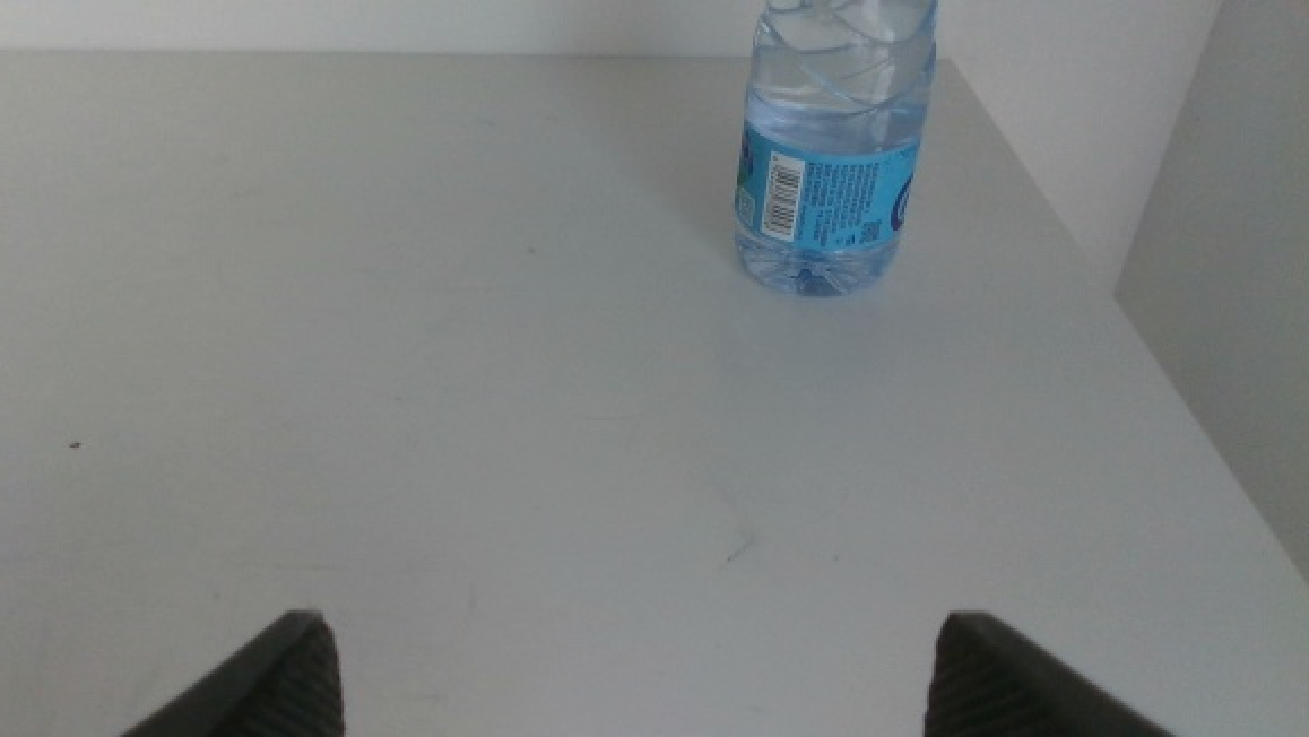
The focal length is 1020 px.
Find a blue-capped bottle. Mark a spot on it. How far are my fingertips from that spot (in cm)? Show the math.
Where the fingertips would meet: pixel (641, 677), depth ≈ 11.9 cm
Blue-capped bottle: pixel (844, 55), depth ≈ 34.0 cm
Ahead = object depth - fingertip depth = 34.0 - 11.9 = 22.1 cm
Right of the fingertips ≈ 7.9 cm
Down from the fingertips ≈ -14.7 cm
Straight-line distance = sqrt(ahead^2 + right^2 + down^2) = sqrt(22.1^2 + 7.9^2 + (-14.7)^2) = 27.7 cm
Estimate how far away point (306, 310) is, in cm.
39.0
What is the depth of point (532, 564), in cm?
29.3
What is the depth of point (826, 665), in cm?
26.6
